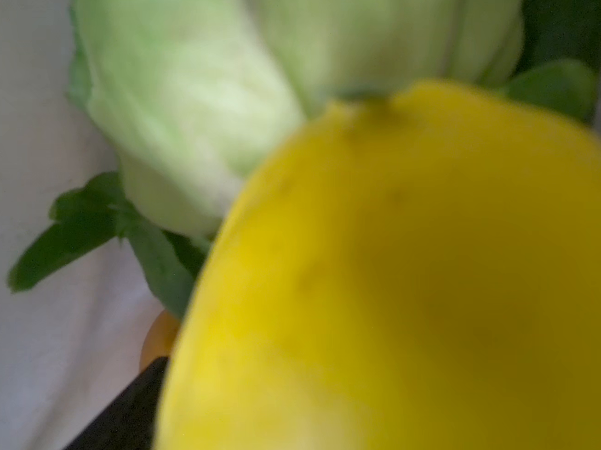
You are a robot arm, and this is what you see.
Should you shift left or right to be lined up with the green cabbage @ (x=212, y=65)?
left

